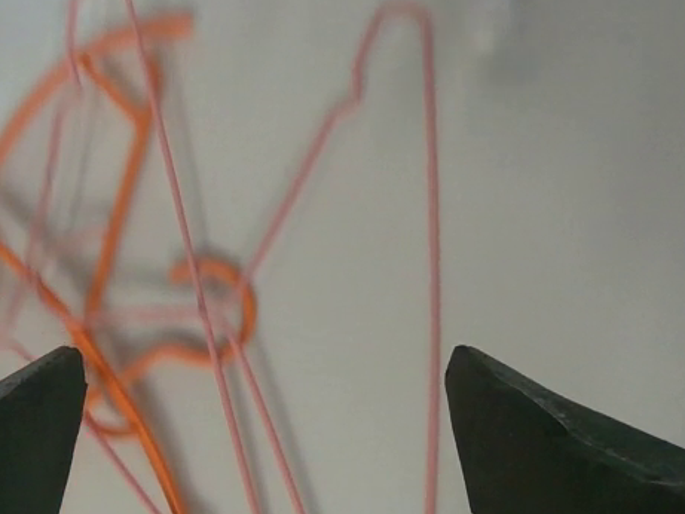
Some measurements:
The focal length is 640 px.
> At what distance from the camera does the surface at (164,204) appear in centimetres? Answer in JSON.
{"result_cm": 37.1}
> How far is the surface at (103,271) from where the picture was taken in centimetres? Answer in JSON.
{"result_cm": 35.7}
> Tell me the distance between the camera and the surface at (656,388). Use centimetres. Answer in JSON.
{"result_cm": 35.3}
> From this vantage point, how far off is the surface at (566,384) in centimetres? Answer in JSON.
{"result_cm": 35.2}
